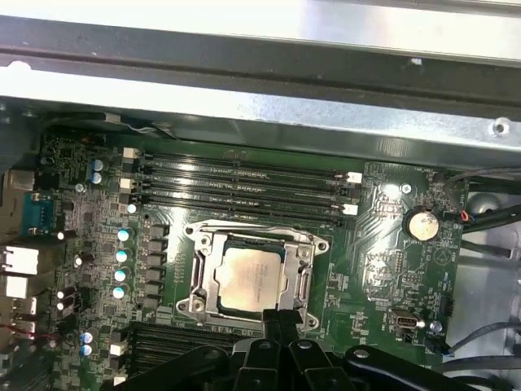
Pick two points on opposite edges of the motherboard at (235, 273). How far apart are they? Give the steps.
True size ≈ 28.7 cm
Endpoints: (62, 259), (452, 292)
Size in the image = √((452 - 62)² + (292 - 259)²) = 391 px
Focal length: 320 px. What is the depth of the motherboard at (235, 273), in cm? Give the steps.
Distance = focal length × true size / size in the image = 320 × 28.7 / 391 = 23.5 cm
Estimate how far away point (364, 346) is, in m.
0.112
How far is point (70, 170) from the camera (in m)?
0.235
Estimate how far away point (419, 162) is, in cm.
20.8
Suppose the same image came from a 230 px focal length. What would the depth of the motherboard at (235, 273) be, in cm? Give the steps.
Distance = focal length × true size / size in the image = 230 × 28.7 / 391 = 16.9 cm
